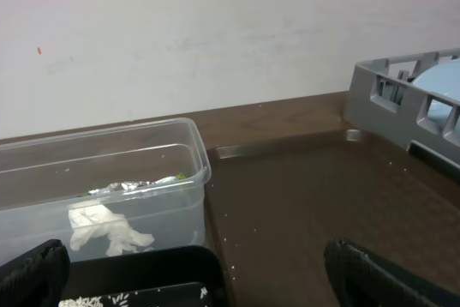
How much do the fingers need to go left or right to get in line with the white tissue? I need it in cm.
Left by 8 centimeters
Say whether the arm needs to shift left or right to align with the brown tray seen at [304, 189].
Right
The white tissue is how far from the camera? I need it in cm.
Around 24 centimeters
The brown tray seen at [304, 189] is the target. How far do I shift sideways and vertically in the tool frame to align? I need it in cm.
Right by 14 centimeters, down by 13 centimeters
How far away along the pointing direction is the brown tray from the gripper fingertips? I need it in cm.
Around 24 centimeters
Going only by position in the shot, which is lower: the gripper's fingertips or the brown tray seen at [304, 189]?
The gripper's fingertips
